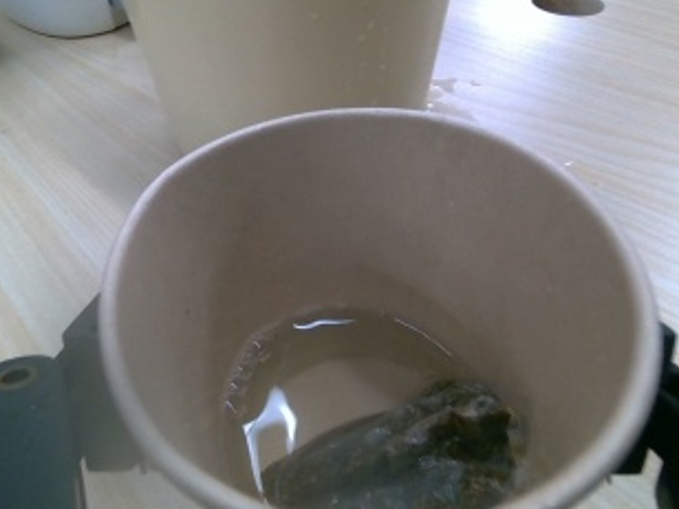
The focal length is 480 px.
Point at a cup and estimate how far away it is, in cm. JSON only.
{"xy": [373, 208], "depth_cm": 12.0}
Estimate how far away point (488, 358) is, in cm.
12.0
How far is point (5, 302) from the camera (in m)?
0.182
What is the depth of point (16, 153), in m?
0.251
